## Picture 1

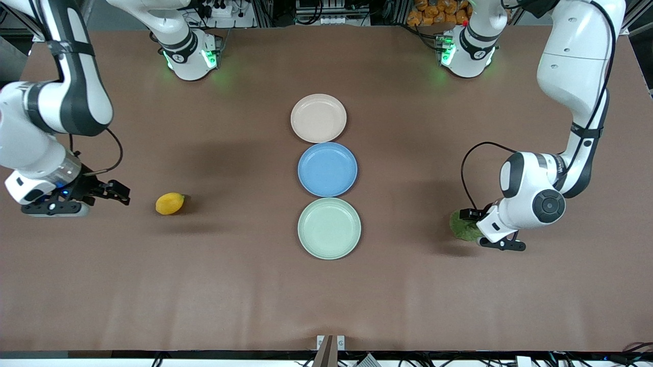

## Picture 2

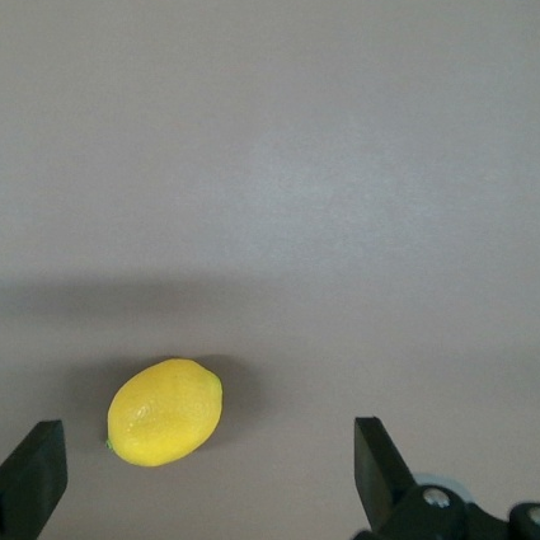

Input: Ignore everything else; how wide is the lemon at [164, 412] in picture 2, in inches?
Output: 3.2 in.
